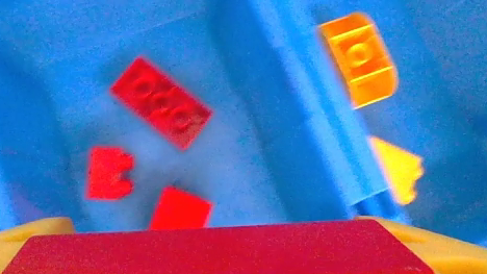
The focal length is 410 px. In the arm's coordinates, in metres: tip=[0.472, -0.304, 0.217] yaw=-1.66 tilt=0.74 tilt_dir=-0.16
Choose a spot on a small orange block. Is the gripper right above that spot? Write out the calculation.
Small orange block: pixel (359, 51)
Going straight down, the gripper lands at: (211, 241)
Offset right in the image ≈ 0.107 m
Offset up in the image ≈ 0.108 m
Image right, in the arm's axes = (cos(yaw), sin(yaw)) = (cos(-1.66), sin(-1.66)) = (-0.089, -0.996)
Image up, in the arm's axes = (-sin(yaw), cos(yaw)) = (0.996, -0.089)
Move = offset right · image right + offset up · image up = 0.107 · (-0.089, -0.996) + 0.108 · (0.996, -0.089) = (0.098, -0.116) m
Goal = tip + move = (0.472, -0.304) + (0.098, -0.116) = (0.570, -0.420) m
Distance to move = √(0.098² + (-0.116)²) = 0.152 m
Lined up (within 0.02 m)? 0.152 ≥ 0.02, so no
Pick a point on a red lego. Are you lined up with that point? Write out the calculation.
Red lego: pixel (144, 88)
Going straight down, the gripper lands at: (211, 241)
Offset right in the image ≈ -0.036 m
Offset up in the image ≈ 0.085 m
Image right, in the arm's axes = (cos(yaw), sin(yaw)) = (cos(-1.66), sin(-1.66)) = (-0.089, -0.996)
Image up, in the arm's axes = (-sin(yaw), cos(yaw)) = (0.996, -0.089)
Move = offset right · image right + offset up · image up = -0.036 · (-0.089, -0.996) + 0.085 · (0.996, -0.089) = (0.088, 0.028) m
Goal = tip + move = (0.472, -0.304) + (0.088, 0.028) = (0.560, -0.276) m
Distance to move = √(0.088² + 0.028²) = 0.092 m
Lined up (within 0.02 m)? 0.092 ≥ 0.02, so no
